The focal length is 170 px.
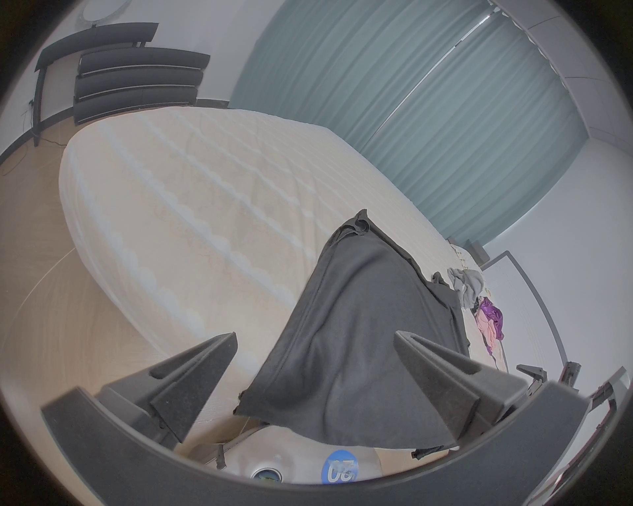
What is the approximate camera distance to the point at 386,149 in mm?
1359

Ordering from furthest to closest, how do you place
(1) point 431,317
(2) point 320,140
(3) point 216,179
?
(2) point 320,140
(1) point 431,317
(3) point 216,179

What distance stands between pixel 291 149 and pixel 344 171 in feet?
0.76

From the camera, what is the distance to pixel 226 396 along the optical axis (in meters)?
0.11

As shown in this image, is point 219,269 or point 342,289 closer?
point 219,269

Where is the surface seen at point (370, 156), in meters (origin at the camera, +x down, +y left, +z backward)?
(-0.914, -0.515, -1.443)

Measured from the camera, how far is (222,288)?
0.15 m

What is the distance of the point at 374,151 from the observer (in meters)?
1.40

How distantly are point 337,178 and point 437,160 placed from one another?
1.43 metres

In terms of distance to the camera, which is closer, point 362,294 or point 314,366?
point 314,366

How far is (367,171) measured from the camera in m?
0.88

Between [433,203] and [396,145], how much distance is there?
2.214 ft

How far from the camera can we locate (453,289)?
1.953ft

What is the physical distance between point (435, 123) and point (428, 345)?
1.83 metres

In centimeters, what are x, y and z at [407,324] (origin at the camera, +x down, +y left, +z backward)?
(12.8, -16.5, -26.9)

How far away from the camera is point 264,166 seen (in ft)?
1.00

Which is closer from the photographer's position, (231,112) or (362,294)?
(362,294)

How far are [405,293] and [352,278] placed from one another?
14.8cm

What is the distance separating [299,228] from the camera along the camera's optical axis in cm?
25.9

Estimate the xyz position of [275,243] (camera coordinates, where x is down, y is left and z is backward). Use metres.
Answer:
(-0.013, 0.051, -0.215)

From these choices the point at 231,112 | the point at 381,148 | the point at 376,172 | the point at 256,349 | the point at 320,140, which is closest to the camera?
the point at 256,349

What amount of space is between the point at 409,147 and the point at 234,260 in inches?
68.54

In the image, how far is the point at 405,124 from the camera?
3.855 feet
